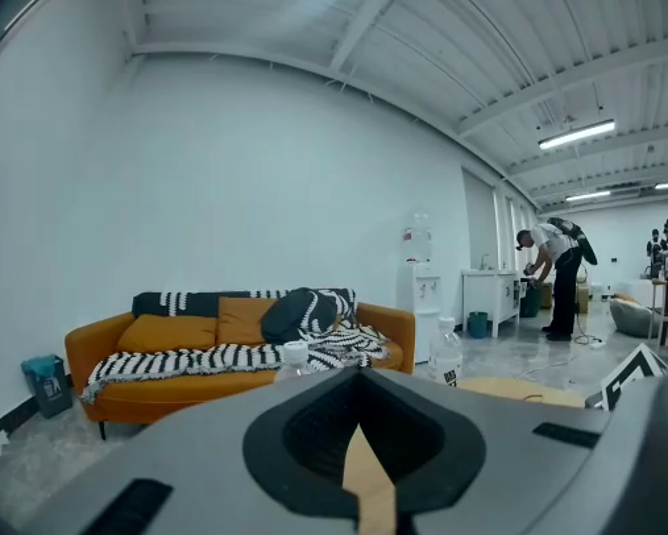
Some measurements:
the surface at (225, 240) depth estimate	1.31m.
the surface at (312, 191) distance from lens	1.56m.
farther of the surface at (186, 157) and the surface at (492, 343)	The surface at (492, 343).
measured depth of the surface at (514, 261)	3.20m.
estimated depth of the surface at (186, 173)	1.21m.
